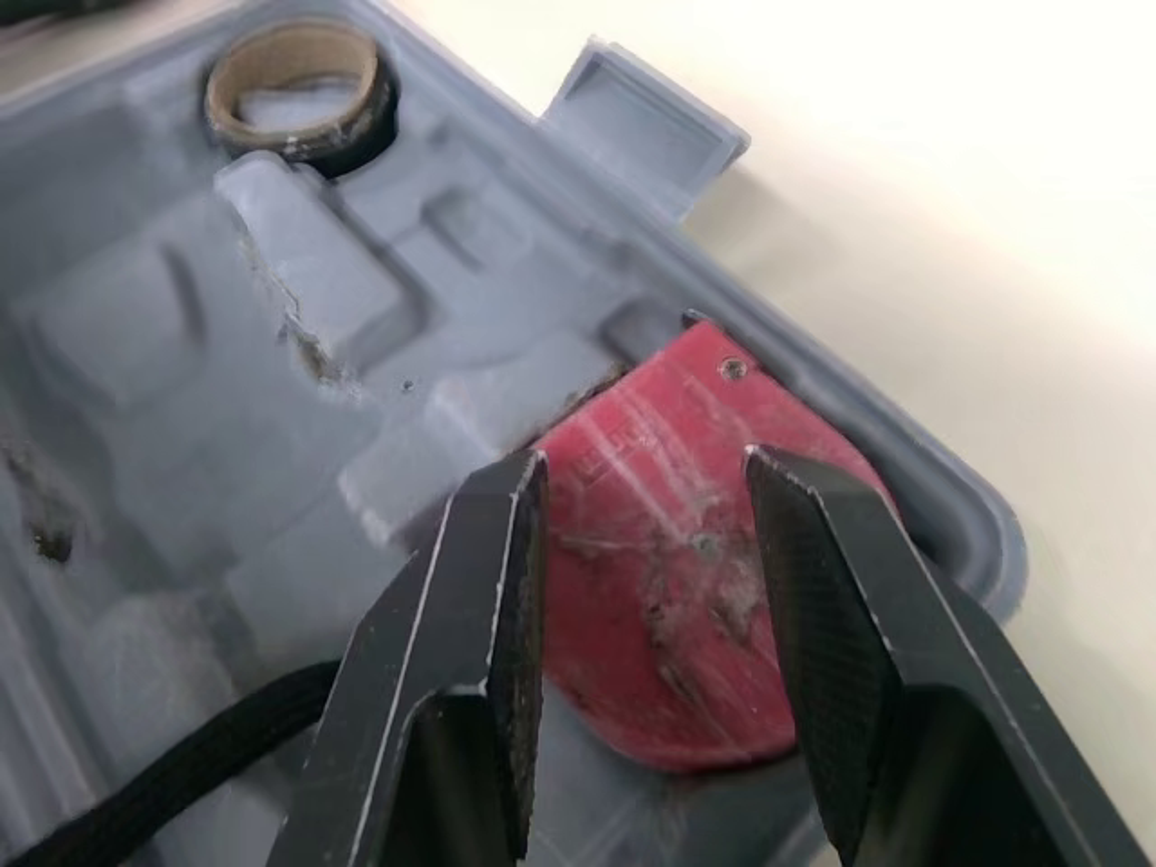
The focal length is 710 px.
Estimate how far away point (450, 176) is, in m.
0.14
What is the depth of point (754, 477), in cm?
10.1
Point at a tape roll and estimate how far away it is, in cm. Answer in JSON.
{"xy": [307, 49], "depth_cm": 16.0}
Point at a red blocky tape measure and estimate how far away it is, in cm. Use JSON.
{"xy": [660, 642], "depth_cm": 9.5}
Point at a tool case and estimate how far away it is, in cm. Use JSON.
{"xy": [214, 492], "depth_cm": 11.9}
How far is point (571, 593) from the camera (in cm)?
9.9
